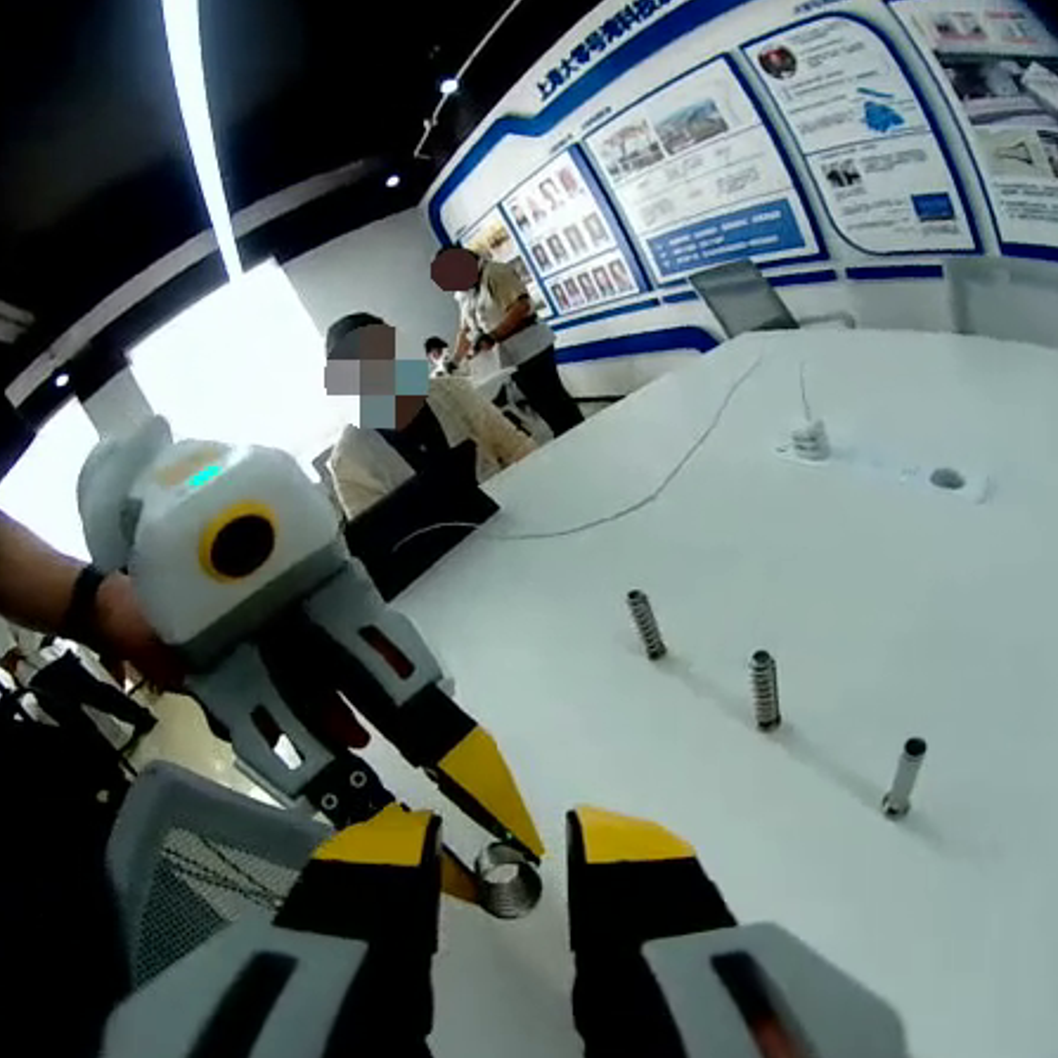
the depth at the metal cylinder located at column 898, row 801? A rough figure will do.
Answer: 17 centimeters.
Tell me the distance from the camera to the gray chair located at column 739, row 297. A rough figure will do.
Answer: 165 centimeters.
